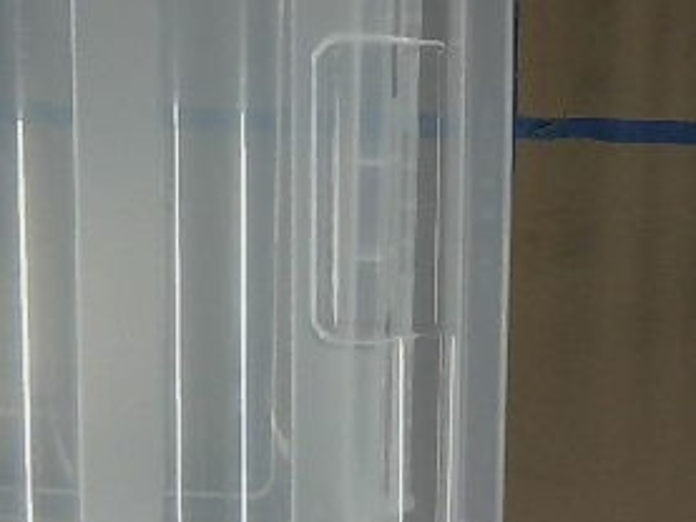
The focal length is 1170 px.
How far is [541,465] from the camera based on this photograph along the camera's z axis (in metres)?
0.518

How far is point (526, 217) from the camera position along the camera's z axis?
49.6cm

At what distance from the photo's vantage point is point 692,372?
508mm

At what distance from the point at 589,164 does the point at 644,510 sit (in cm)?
15.5

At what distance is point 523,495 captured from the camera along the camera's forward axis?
0.521 m

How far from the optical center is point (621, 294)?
0.502m

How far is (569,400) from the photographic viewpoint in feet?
1.678

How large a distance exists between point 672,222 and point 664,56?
70mm

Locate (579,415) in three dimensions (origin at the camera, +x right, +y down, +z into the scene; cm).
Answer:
(10.0, 6.6, 51.3)

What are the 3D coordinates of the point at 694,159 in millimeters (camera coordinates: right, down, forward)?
(146, -43, 489)

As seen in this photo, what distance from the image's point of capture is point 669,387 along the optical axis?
1.671ft

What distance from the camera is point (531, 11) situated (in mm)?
478

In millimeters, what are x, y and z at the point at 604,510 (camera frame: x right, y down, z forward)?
(112, 109, 521)

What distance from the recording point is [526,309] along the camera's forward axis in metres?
0.504
